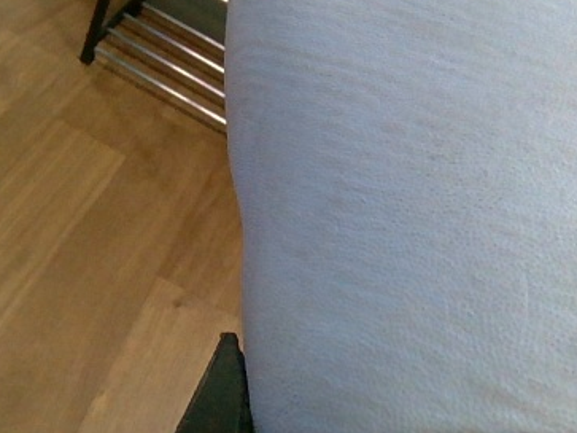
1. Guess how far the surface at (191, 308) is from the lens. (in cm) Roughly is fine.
70
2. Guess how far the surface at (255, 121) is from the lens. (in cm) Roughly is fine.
9
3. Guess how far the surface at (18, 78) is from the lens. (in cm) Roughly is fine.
81
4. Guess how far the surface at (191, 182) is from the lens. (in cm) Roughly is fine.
84
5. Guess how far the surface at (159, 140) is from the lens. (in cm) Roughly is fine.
86
